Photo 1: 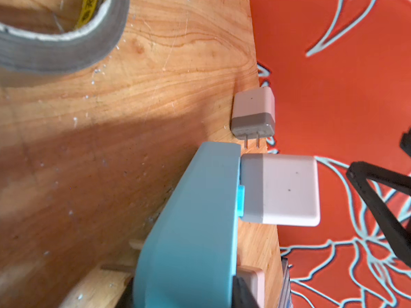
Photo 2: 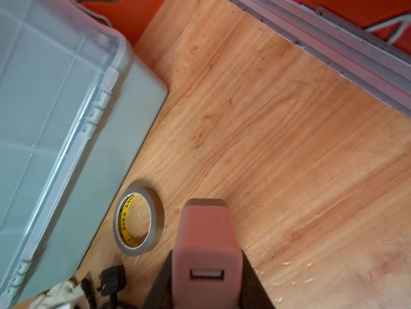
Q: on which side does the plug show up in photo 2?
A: Left
